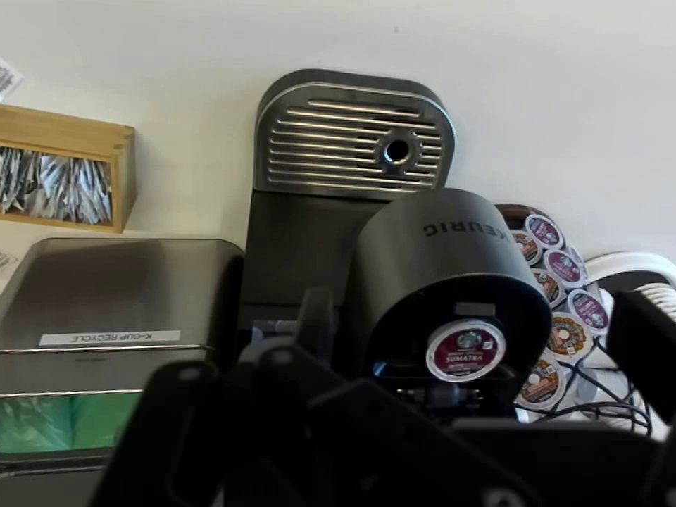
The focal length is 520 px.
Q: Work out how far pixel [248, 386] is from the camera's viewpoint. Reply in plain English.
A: The scene depth at pixel [248, 386] is 11.4 cm.
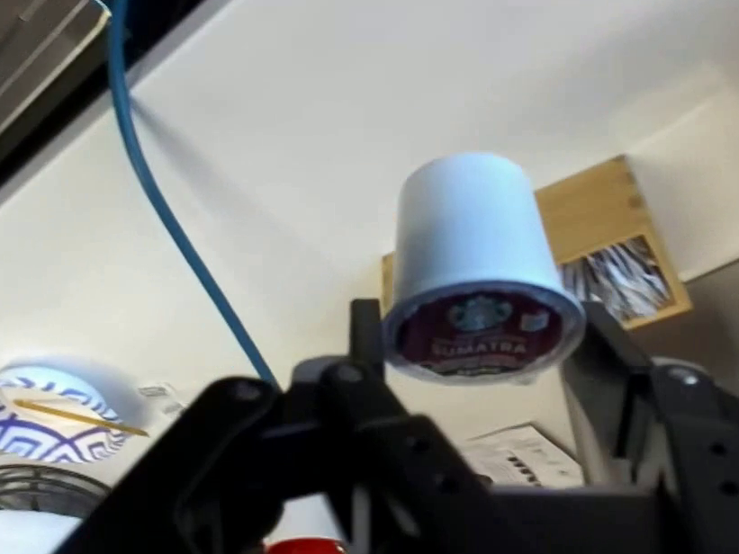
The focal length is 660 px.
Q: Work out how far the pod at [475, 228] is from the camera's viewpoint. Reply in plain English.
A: The scene depth at the pod at [475, 228] is 15.7 cm.
